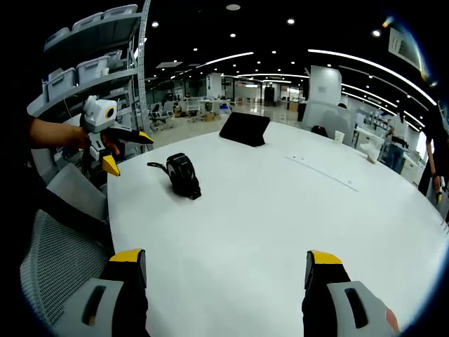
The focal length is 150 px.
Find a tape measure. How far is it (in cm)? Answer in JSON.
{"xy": [184, 175], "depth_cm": 30.5}
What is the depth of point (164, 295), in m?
0.14
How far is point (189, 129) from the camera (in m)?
3.38
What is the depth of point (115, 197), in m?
0.32
